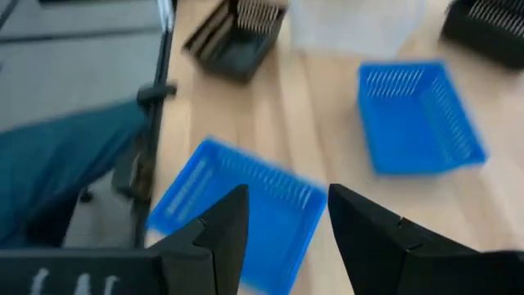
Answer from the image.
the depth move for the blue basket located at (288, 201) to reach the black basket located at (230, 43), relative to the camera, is farther
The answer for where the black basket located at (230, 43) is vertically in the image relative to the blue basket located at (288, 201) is up.
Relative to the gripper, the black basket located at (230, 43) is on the left.
